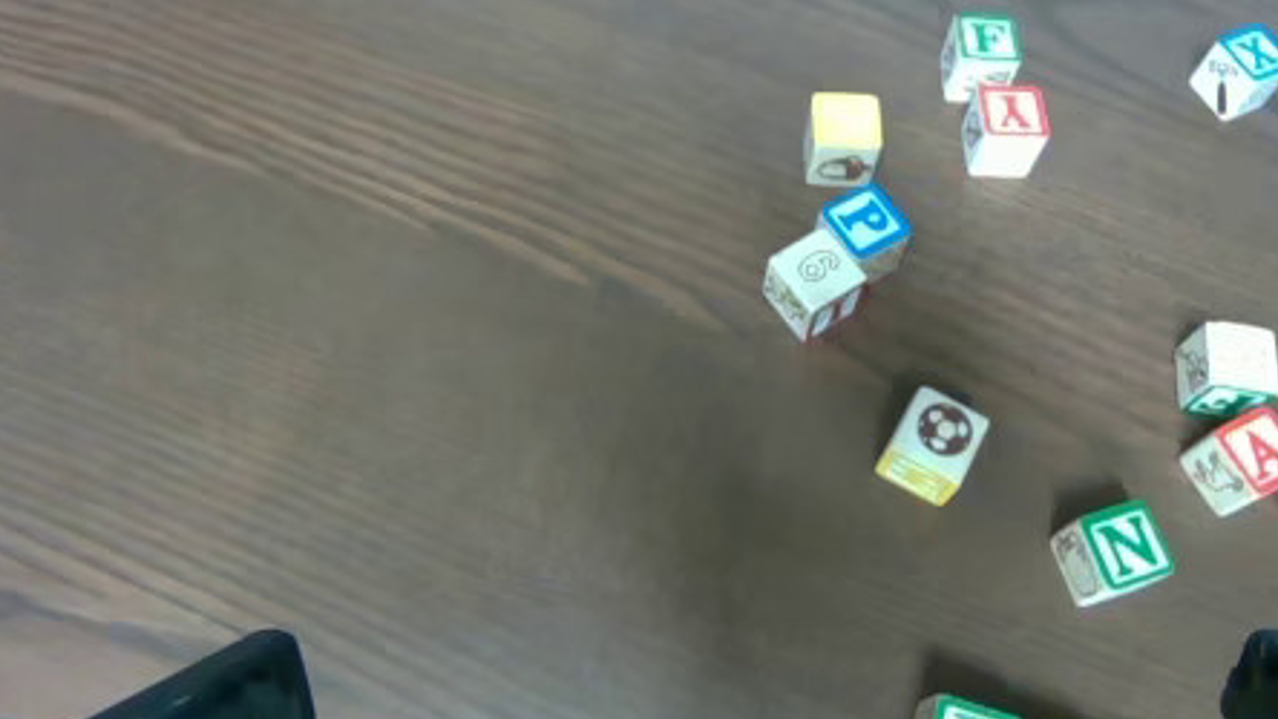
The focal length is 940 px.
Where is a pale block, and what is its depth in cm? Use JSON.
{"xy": [1250, 64], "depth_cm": 45.7}
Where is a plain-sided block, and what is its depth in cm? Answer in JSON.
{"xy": [1224, 355], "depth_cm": 38.3}
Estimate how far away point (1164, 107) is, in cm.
48.0
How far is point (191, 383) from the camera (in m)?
0.369
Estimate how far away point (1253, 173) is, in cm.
46.6
